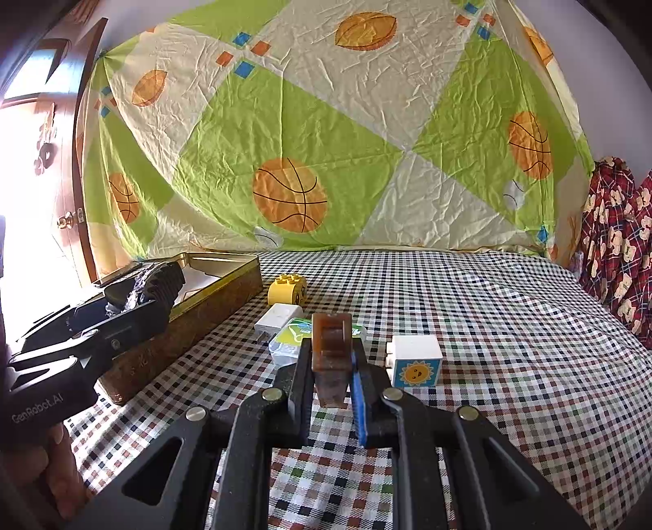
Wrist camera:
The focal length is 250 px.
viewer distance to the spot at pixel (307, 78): 38.0 cm.
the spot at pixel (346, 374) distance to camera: 9.8 cm.
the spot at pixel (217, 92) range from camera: 39.8 cm.
